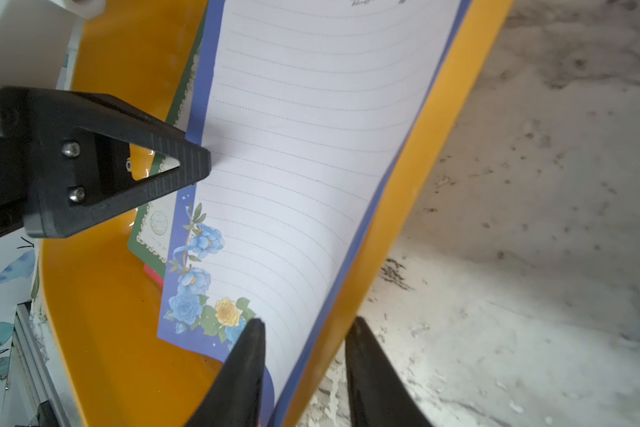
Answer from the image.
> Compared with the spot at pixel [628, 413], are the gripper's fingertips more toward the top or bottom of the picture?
The gripper's fingertips are closer to the top edge than the spot at pixel [628, 413].
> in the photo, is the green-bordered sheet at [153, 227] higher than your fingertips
Yes.
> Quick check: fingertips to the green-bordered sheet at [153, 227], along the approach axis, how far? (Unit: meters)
0.128 m ahead.
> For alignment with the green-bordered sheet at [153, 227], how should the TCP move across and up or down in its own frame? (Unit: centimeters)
Go 12.4 cm left and 5.1 cm down.
